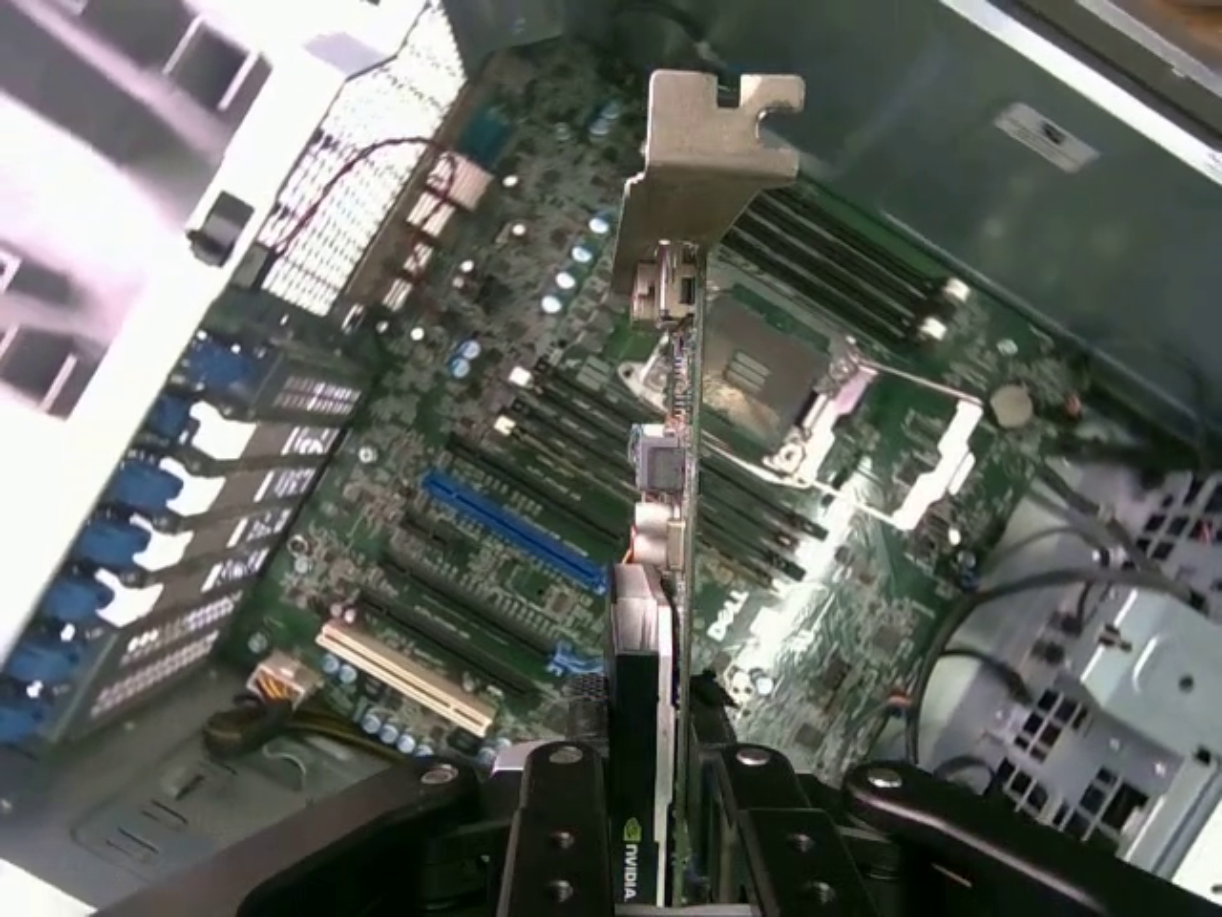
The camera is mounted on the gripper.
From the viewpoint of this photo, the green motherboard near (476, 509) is 334 mm away.
